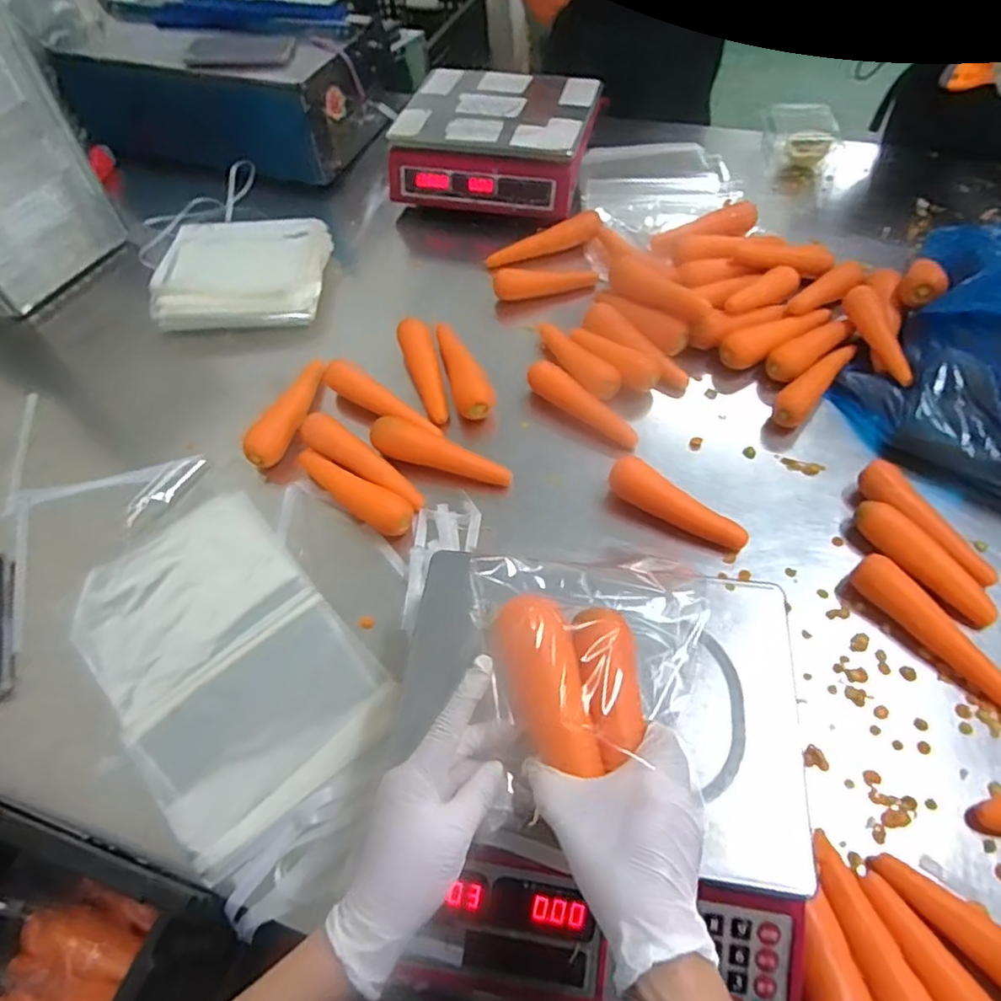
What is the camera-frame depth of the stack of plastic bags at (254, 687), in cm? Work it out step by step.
Edges: (102, 565), (326, 913)
Actual size across the line of sight ≈ 39.6 cm
Apparent size = √((326 - 102)² + (913 - 565)²) = 414 px
Focal length ≈ 620 px
Distance from the camera = focal length × actual size / apparent size = 620 × 39.6 / 414 = 59.3 cm
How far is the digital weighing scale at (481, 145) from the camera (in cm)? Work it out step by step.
Edges: (386, 136), (591, 136)
Actual size across the line of sight ≈ 33.6 cm
Apparent size = 591 - 386 = 205 px
Distance from the camera = focal length × actual size / apparent size = 620 × 33.6 / 205 = 101.6 cm
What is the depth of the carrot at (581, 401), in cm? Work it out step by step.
Edges: (529, 368), (635, 449)
Actual size across the line of sight ≈ 15.8 cm
Apparent size = √((635 - 529)² + (449 - 368)²) = 133 px
Distance from the camera = focal length × actual size / apparent size = 620 × 15.8 / 133 = 73.7 cm
